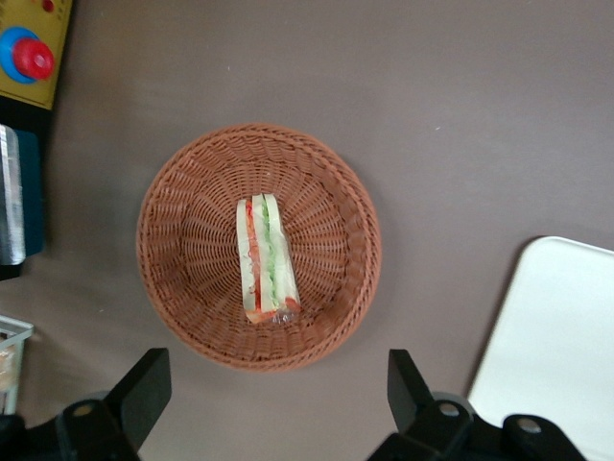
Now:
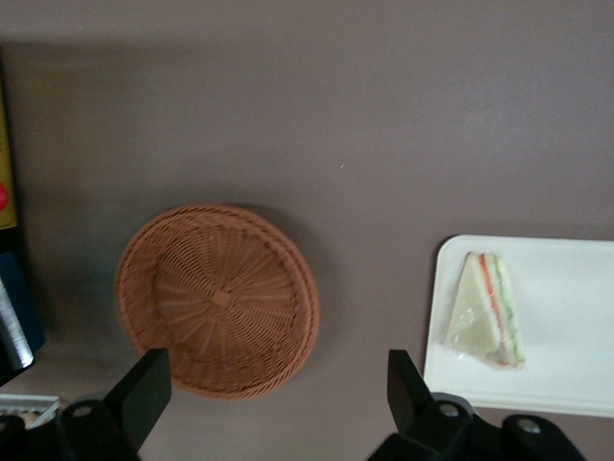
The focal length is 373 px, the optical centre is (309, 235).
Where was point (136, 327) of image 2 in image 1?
[154, 256]
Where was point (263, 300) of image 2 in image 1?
[307, 261]
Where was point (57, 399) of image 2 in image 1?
[31, 327]
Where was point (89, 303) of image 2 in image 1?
[103, 222]
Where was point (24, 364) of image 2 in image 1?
[13, 261]
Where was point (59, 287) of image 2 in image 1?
[74, 195]
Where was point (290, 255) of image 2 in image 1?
[362, 208]
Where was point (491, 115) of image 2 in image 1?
out of view
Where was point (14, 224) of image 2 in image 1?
[48, 107]
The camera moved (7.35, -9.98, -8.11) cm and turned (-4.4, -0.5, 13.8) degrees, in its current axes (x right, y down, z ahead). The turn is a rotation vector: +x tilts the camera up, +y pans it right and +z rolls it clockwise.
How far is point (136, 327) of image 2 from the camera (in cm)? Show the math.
Match in image 1: (154, 256)
Lens distortion: small
Corrected for the turn = (154, 256) rotated by (4.4, 0.5, -13.8) degrees = (165, 263)
Parallax in y = 263 − 327 = -64 px
Pixels from centre = 263 − 235 = 28 px
Depth = (focal length × move down − pixels from centre × move ahead) ÷ parallax = (373 × (-9.98) − 28 × (-8.11)) ÷ (-64) = (-3722.54 − (-227.08)) ÷ (-64) = -3495.46 ÷ (-64) = 54.6 cm
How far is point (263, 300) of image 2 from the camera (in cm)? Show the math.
Match in image 1: (307, 261)
Lens distortion: small
Corrected for the turn = (307, 261) rotated by (4.4, 0.5, -13.8) degrees = (313, 232)
Parallax in y = 232 − 300 = -68 px
Pixels from centre = 232 − 235 = -3 px
Depth = (focal length × move down − pixels from centre × move ahead) ÷ parallax = (373 × (-9.98) − (-3) × (-8.11)) ÷ (-68) = (-3722.54 − 24.33) ÷ (-68) = -3746.87 ÷ (-68) = 55.1 cm
